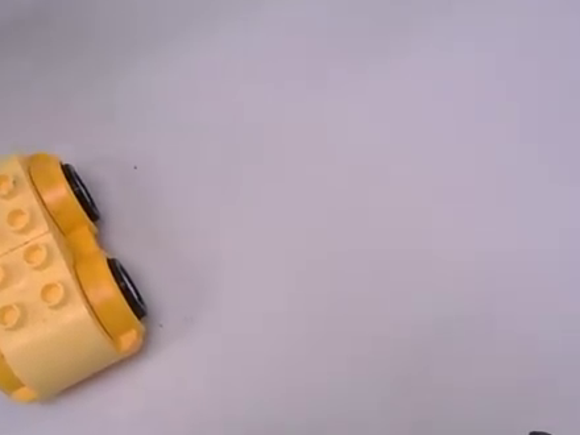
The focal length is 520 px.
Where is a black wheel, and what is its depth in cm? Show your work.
Pixel: (124, 282)
Opposite edges: (111, 259), (144, 317)
Size in the image = √((144 - 111)² + (317 - 259)²) = 67 px
True size ≈ 2.5 cm
Distance = focal length · true size / size in the image = 520 · 2.5 / 67 = 19.4 cm
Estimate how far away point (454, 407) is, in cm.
20.1
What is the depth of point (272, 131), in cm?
23.9
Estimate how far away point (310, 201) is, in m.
0.23
